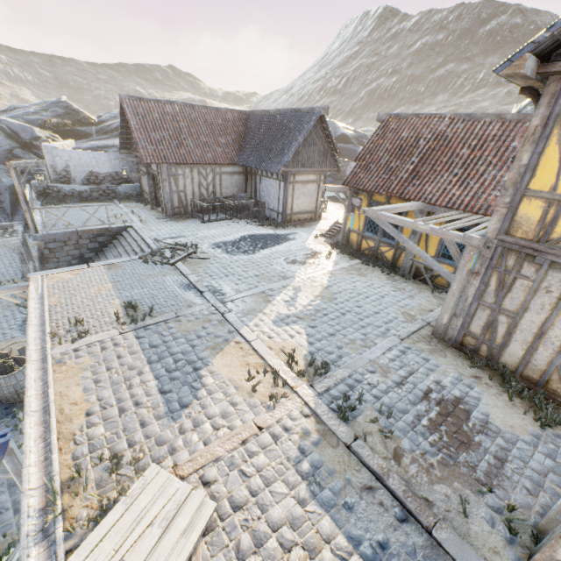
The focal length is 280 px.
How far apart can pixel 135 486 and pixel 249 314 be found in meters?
4.75

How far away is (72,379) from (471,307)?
29.6 feet

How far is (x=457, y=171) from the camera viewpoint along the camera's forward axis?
966 cm

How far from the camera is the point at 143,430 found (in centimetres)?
482

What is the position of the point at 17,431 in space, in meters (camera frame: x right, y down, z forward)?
(-7.47, 4.29, 7.96)

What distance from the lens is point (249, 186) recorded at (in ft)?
60.3

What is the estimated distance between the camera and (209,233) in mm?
14320

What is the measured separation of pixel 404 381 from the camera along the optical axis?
6.22 m

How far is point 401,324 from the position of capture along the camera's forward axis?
8188mm

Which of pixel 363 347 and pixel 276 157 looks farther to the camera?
pixel 276 157

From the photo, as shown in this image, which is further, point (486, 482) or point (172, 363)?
point (172, 363)

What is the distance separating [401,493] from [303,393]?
219cm

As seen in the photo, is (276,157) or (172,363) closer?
(172,363)

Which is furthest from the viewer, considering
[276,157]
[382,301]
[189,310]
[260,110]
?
[260,110]

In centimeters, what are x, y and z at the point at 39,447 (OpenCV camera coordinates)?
(-382, 264, 444)

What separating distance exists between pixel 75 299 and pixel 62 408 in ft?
13.8

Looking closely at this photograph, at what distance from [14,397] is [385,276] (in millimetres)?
13110

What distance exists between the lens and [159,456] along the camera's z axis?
4.46m

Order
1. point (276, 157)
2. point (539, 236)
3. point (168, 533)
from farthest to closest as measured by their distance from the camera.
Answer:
1. point (276, 157)
2. point (539, 236)
3. point (168, 533)

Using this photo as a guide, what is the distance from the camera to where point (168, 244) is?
41.2 feet

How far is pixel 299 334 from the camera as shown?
7465 millimetres

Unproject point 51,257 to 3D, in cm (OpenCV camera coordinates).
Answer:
(-1085, -110, 1327)

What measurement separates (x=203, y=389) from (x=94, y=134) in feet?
112
